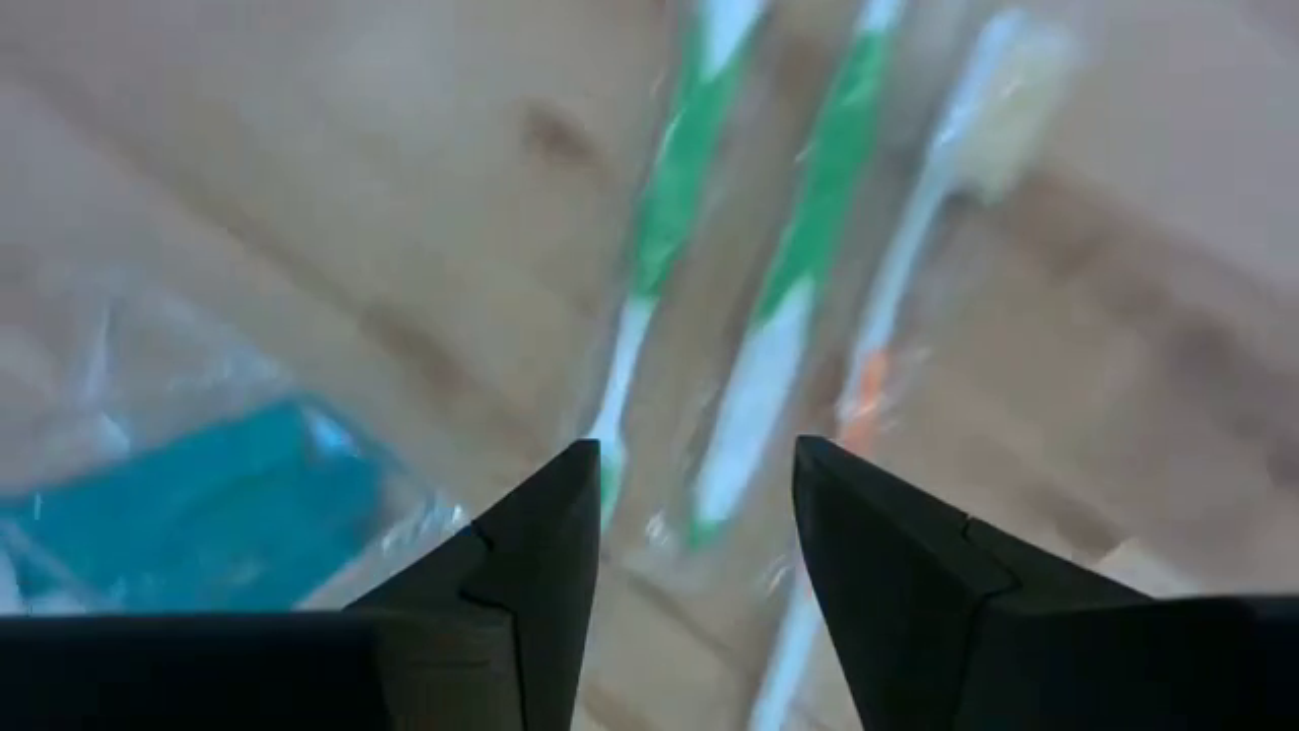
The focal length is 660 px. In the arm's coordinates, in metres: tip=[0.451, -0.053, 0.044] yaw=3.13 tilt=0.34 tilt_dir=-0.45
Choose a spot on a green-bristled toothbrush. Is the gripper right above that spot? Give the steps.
Green-bristled toothbrush: at (841, 145)
Going straight down, the gripper lands at: (755, 395)
Error right in the picture: about 0.016 m
Error up in the picture: about 0.056 m
Picture right, in the arm's axes = (cos(yaw), sin(yaw)) = (cos(3.13), sin(3.13)) = (-1.000, 0.012)
Picture up, in the arm's axes = (-sin(yaw), cos(yaw)) = (-0.012, -1.000)
Move = error right * picture right + error up * picture up = 0.016 * (-1.000, 0.012) + 0.056 * (-0.012, -1.000) = (-0.017, -0.056) m
New position = tip + move = (0.451, -0.053) + (-0.017, -0.056) = (0.434, -0.109) m
Length of the move = sqrt((-0.017)^2 + (-0.056)^2) = 0.059 m
Lined up (within 0.02 m)? 0.059 >= 0.02, so no
